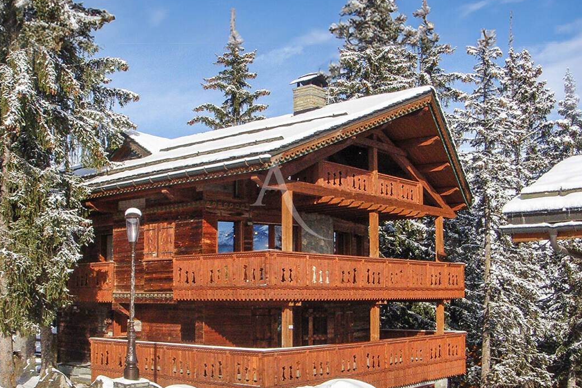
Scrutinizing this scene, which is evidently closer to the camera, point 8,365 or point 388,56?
point 8,365

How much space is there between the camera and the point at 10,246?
21.1 m

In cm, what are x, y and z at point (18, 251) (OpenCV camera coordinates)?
(-794, 167, 2107)

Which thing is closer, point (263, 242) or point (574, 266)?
point (574, 266)

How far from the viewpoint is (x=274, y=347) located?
2254 centimetres

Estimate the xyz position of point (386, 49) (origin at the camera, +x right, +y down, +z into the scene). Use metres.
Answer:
(4.89, -7.36, 36.90)

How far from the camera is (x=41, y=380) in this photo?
20.3 metres

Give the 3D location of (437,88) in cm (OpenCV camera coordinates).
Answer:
(815, -591, 4045)

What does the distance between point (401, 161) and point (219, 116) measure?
2371 centimetres

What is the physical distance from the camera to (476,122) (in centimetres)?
3259

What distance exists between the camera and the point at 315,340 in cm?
2450

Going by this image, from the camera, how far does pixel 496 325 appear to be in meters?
31.1

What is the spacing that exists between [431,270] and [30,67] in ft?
46.9

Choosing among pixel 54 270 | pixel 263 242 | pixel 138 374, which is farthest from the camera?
pixel 263 242

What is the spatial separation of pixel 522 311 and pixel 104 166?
753 inches

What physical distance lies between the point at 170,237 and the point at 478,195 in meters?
15.4

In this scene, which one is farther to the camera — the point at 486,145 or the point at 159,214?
the point at 486,145

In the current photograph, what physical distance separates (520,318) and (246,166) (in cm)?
1743

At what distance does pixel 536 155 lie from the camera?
1553 inches

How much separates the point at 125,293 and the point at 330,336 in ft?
23.6

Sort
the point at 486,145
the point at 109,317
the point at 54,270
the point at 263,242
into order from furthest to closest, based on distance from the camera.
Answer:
1. the point at 263,242
2. the point at 486,145
3. the point at 109,317
4. the point at 54,270

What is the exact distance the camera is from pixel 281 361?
17689mm

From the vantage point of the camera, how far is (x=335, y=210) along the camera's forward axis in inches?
947
